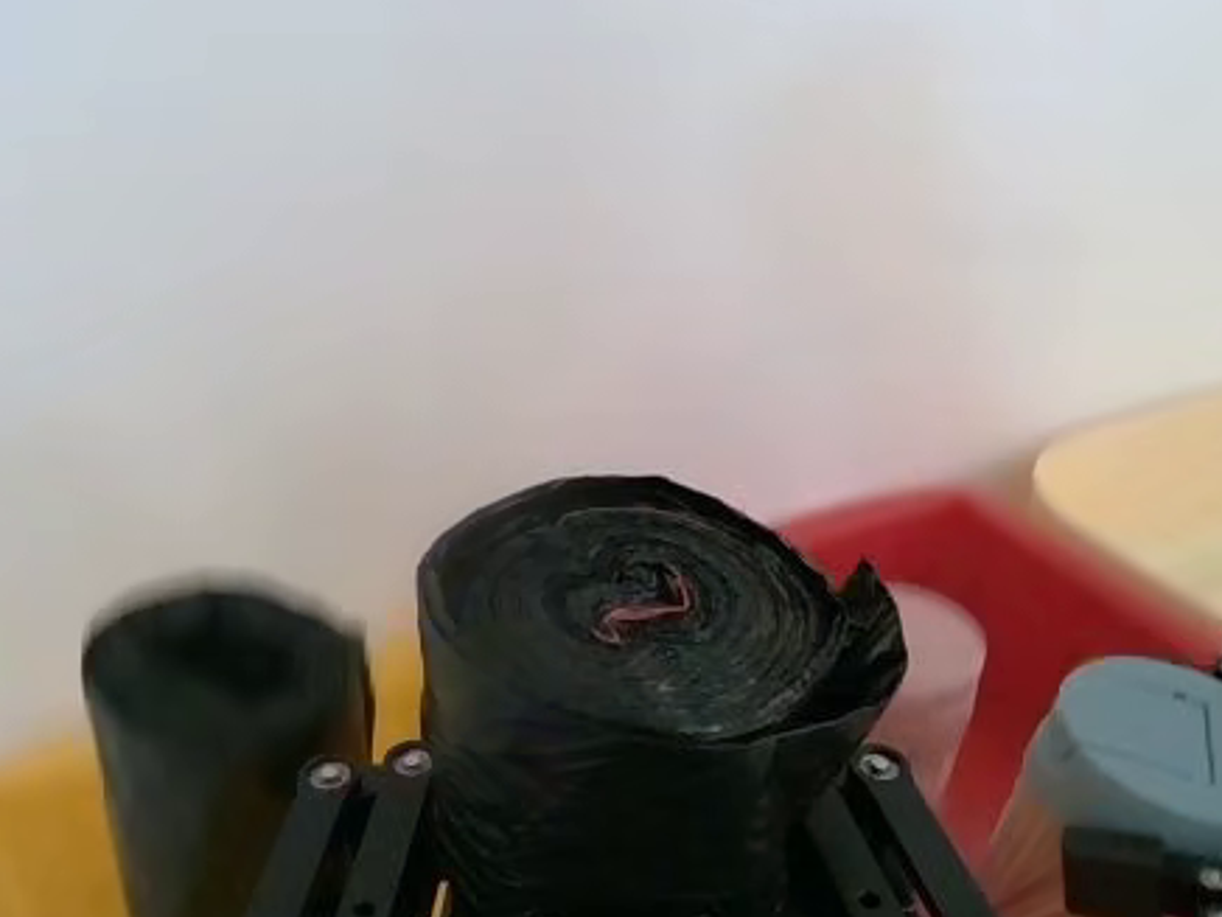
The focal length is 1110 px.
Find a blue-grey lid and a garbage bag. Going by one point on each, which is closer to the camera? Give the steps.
Blue-grey lid: pixel (1156, 750), depth: about 20.0 cm
Garbage bag: pixel (651, 680), depth: about 11.6 cm
Compare the depths: 11.6 < 20.0
Closer to the camera: garbage bag
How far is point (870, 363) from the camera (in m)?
0.390
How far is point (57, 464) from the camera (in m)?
0.269
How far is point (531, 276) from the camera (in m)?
0.309
